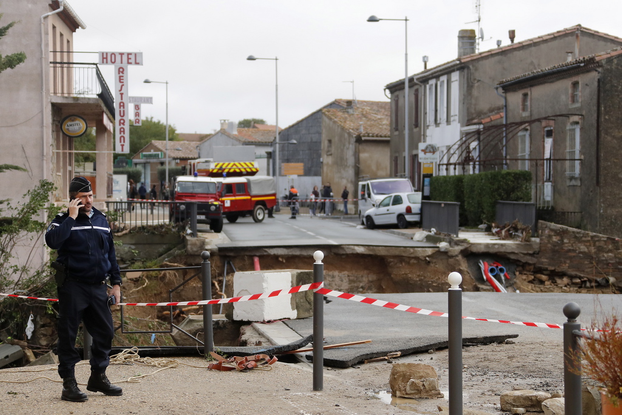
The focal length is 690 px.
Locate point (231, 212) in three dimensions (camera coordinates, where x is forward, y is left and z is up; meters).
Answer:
(31.28, 3.61, -0.22)

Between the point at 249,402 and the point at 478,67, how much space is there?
3027 cm

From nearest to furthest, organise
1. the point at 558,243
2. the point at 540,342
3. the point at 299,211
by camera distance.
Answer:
1. the point at 540,342
2. the point at 558,243
3. the point at 299,211

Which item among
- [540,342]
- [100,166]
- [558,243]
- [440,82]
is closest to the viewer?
[540,342]

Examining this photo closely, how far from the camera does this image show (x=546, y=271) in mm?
19438

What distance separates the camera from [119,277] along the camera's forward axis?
20.0ft

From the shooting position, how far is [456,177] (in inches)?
1072

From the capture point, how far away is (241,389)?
6.05 metres

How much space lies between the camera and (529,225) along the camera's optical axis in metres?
20.8

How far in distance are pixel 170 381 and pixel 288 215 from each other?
119 ft

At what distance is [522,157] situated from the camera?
90.0 ft

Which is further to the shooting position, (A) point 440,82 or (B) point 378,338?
(A) point 440,82

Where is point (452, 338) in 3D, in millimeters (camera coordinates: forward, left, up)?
(4617, -943, -872)

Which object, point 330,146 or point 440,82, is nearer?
point 440,82

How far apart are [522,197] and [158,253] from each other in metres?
11.8

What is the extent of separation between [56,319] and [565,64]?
18637mm

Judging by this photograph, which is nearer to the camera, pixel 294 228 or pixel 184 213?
pixel 184 213

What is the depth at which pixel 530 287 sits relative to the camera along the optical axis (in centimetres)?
1897

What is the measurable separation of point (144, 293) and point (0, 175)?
5.32 m

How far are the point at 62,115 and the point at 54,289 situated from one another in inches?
473

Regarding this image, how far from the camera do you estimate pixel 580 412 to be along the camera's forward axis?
3.89 m

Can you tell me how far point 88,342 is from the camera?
25.4ft

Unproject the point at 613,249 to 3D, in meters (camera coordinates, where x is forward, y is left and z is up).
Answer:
(18.66, -8.16, -1.13)
